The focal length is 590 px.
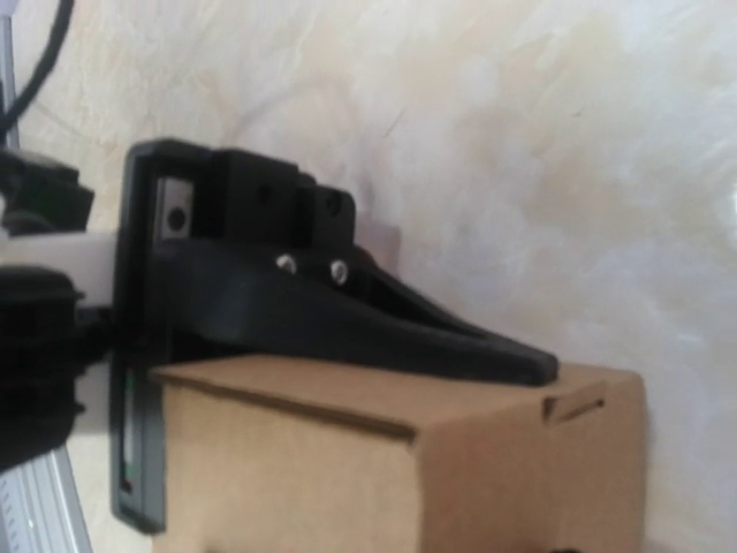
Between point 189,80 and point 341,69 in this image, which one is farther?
point 189,80

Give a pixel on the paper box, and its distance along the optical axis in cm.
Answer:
(346, 471), 7.7 cm

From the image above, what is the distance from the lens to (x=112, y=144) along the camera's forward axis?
1.152 feet

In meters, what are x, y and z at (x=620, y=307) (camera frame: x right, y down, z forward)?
(0.068, 0.008, 0.148)

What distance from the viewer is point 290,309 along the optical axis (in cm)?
11.9

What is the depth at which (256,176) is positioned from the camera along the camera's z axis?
0.520 ft

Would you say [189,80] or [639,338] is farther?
[189,80]

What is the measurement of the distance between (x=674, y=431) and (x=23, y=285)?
0.151 meters

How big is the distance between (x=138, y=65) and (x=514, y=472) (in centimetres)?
34.0

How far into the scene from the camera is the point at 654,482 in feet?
0.448

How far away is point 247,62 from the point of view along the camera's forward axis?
10.43 inches

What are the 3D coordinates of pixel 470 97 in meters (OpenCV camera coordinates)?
(0.035, -0.058, 0.184)

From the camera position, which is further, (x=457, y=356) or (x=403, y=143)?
(x=403, y=143)

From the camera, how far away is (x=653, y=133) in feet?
0.477

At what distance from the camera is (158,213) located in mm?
141

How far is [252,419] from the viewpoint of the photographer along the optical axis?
0.316ft

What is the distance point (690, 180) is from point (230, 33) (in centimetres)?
22.5

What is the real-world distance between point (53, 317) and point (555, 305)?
0.126 m
